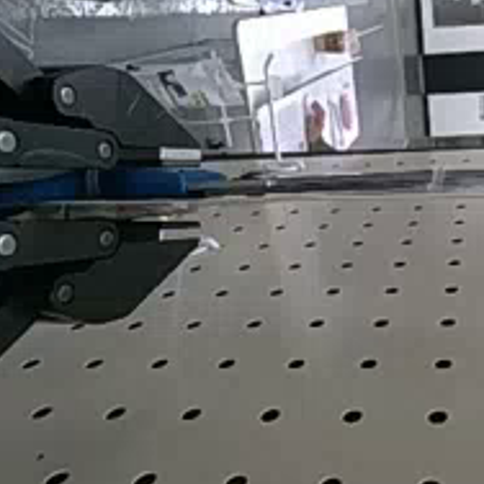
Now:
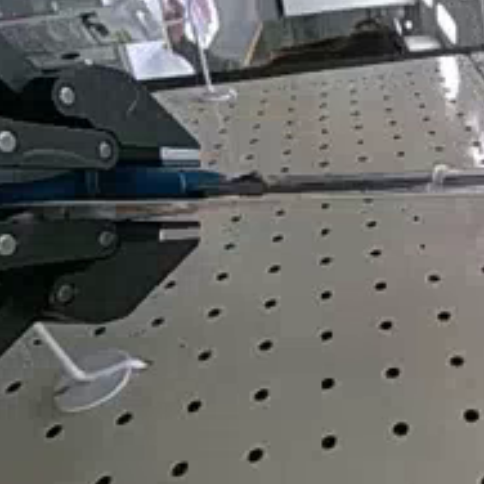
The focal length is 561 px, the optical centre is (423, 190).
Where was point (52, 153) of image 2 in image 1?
on the gripper
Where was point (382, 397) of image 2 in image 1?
out of view
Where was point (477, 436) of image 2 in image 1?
out of view
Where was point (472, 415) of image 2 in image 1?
out of view
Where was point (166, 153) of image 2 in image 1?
on the gripper
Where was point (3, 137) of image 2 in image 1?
on the gripper
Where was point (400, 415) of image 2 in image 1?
out of view
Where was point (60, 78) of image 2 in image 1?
on the gripper
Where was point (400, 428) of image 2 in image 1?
out of view
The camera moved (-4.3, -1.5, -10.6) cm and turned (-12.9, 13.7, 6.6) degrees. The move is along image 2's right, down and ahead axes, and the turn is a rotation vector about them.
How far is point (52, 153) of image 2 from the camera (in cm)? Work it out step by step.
In image 1: it moves with the camera, so can't triangulate
Depth by eye ~ 10.7 cm
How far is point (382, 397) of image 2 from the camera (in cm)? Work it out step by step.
In image 1: out of view, so can't triangulate
Depth by eye ~ 23.8 cm
